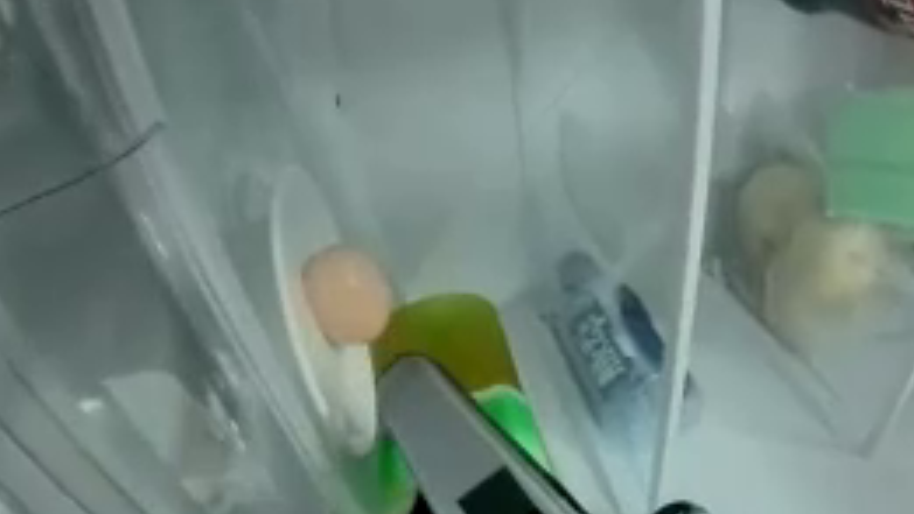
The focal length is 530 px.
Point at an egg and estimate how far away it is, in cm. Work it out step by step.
Location: (341, 295)
Endpoints: (323, 248), (372, 345)
Apparent size = √((372 − 323)² + (345 − 248)²) = 109 px
True size ≈ 5.3 cm
Distance from the camera = focal length × true size ÷ apparent size = 530 × 5.3 ÷ 109 = 25.8 cm
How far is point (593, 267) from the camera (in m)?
0.495
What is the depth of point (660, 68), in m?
0.433
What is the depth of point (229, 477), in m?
0.186
